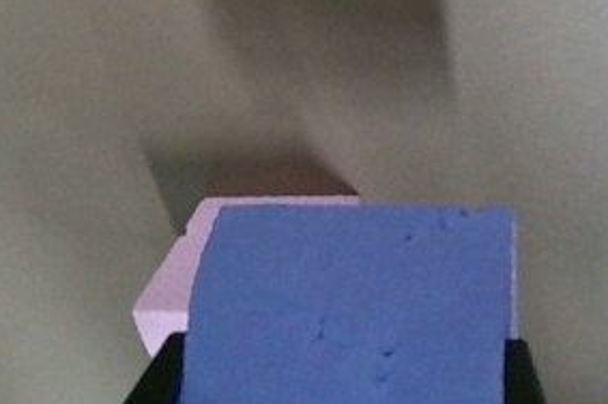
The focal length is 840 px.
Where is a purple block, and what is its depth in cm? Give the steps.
Position in the image: (346, 323)
Endpoints: (191, 311), (507, 330)
Apparent span = √((507 - 191)² + (330 - 311)²) = 317 px
True span ≈ 5.5 cm
Distance = focal length × true span / apparent span = 840 × 5.5 / 317 = 14.6 cm
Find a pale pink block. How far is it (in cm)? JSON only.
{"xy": [162, 308], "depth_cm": 25.1}
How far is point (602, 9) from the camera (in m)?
0.241
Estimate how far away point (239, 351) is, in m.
0.137
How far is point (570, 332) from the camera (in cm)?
30.2
